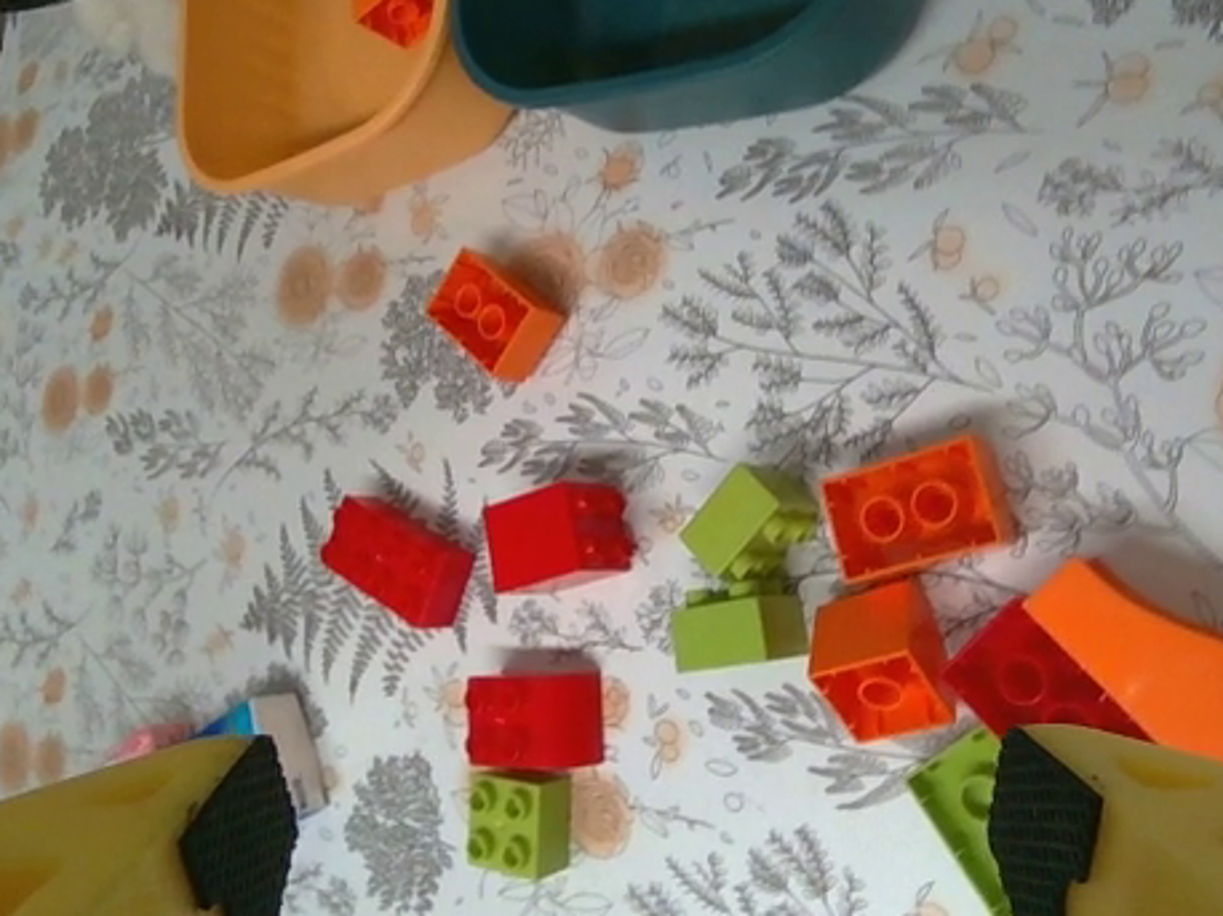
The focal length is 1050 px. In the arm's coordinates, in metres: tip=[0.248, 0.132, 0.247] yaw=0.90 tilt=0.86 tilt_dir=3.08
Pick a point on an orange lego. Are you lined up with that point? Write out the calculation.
Orange lego: at (1213, 695)
Where the gripper would land if lowered straight down: (1092, 670)
Offset right in the picture ~ 0.026 m
Offset up in the picture ~ -0.006 m
Picture right, in the arm's axes = (cos(yaw), sin(yaw)) = (cos(0.90), sin(0.90)) = (0.622, 0.783)
Picture up, in the arm's axes = (-sin(yaw), cos(yaw)) = (-0.783, 0.622)
Move = offset right * picture right + offset up * picture up = 0.026 * (0.622, 0.783) + (-0.006) * (-0.783, 0.622) = (0.021, 0.017) m
Goal = tip + move = (0.248, 0.132) + (0.021, 0.017) = (0.269, 0.149) m
Distance to move = sqrt(0.021**2 + 0.017**2) = 0.027 m
Lined up (within 0.02 m)? 0.027 >= 0.02, so no
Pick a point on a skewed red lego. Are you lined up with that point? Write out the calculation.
Skewed red lego: at (559, 535)
Where the gripper would land if lowered straight down: (1092, 670)
Offset right in the picture ~ -0.164 m
Offset up in the picture ~ 0.044 m
Picture right, in the arm's axes = (cos(yaw), sin(yaw)) = (cos(0.90), sin(0.90)) = (0.622, 0.783)
Picture up, in the arm's axes = (-sin(yaw), cos(yaw)) = (-0.783, 0.622)
Move = offset right * picture right + offset up * picture up = -0.164 * (0.622, 0.783) + 0.044 * (-0.783, 0.622) = (-0.136, -0.101) m
Goal = tip + move = (0.248, 0.132) + (-0.136, -0.101) = (0.112, 0.031) m
Distance to move = sqrt((-0.136)**2 + (-0.101)**2) = 0.169 m
Lined up (within 0.02 m)? 0.169 >= 0.02, so no
